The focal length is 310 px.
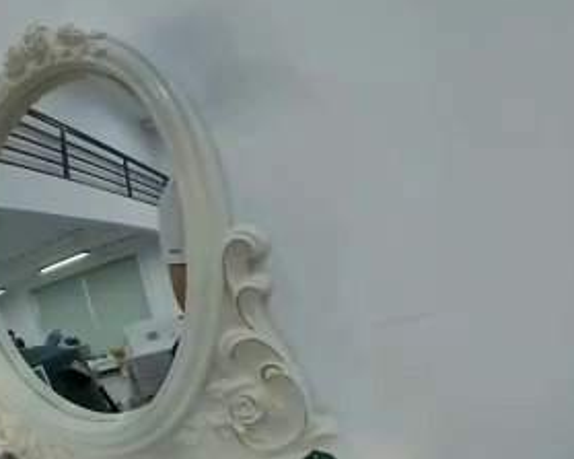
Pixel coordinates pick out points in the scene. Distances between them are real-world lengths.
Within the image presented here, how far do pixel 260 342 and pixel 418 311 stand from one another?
0.235 metres

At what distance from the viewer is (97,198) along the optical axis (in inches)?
165.25

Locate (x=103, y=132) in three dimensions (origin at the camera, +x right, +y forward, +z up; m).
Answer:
(-2.477, 4.226, 1.422)

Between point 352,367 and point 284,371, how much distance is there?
107mm

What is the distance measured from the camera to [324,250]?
42.9 cm

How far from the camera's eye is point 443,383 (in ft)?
1.324

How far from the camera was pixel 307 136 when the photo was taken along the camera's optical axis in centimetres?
43.7

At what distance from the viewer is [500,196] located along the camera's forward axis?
1.387 feet

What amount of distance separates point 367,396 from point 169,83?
530 millimetres

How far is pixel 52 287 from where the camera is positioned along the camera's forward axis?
4575 millimetres

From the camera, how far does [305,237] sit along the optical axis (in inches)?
16.93

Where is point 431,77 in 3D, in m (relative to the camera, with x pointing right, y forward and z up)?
(0.199, 0.438, 0.235)

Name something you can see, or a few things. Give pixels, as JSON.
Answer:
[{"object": "oval mirror", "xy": [81, 264]}]

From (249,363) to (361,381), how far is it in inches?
6.70

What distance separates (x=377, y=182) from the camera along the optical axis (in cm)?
43.0
